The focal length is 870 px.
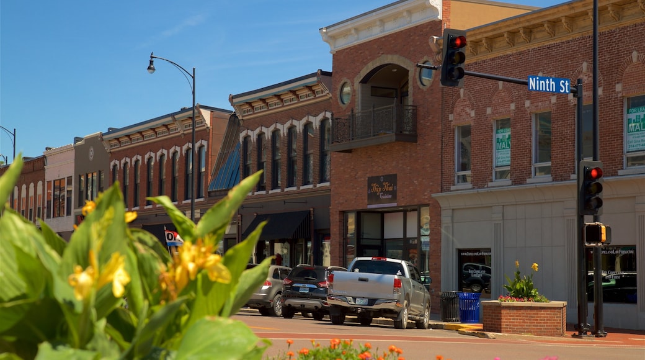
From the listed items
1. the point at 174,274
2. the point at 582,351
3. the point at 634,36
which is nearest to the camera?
the point at 174,274

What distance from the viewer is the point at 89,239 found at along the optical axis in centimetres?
257

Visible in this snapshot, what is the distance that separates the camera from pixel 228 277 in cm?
280

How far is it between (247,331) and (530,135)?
25090mm

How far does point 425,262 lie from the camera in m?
31.1

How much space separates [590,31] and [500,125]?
4.47 meters

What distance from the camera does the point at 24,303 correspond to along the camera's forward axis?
2.60 m

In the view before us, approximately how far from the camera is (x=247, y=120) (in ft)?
137

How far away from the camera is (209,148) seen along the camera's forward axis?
44.0 meters

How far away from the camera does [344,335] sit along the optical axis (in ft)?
59.9

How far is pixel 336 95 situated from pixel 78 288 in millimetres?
33231

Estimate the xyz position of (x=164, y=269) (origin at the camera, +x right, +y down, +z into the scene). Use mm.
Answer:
(-545, 306, 2979)

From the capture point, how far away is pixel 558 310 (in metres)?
20.8

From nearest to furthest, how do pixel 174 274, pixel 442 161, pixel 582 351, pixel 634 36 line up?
1. pixel 174 274
2. pixel 582 351
3. pixel 634 36
4. pixel 442 161

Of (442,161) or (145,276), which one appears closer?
(145,276)

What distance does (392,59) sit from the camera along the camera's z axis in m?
32.5

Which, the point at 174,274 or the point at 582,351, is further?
the point at 582,351

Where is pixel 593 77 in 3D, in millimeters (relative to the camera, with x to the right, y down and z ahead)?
(6130, -2310, 19609)

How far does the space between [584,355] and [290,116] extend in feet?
80.5

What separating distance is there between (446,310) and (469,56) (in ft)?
29.8

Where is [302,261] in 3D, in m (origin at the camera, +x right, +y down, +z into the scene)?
(-0.86, 3.55, 37.97)

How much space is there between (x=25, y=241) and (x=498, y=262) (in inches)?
1032

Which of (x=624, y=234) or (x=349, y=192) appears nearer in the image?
(x=624, y=234)
